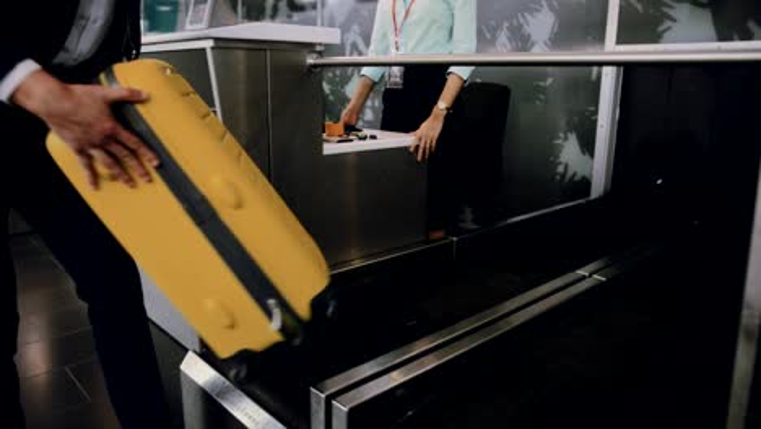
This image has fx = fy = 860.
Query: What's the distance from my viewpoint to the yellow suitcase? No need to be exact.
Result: around 1.6 meters
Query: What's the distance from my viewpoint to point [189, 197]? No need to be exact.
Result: around 1.6 meters
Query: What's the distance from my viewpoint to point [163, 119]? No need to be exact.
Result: around 1.6 meters
